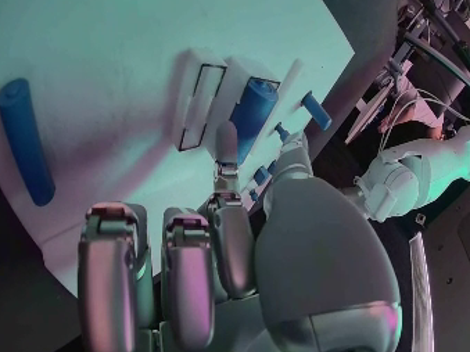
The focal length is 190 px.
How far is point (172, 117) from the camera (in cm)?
11.2
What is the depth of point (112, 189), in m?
0.111
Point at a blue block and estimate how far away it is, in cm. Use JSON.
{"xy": [255, 114], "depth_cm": 12.4}
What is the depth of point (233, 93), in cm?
11.5
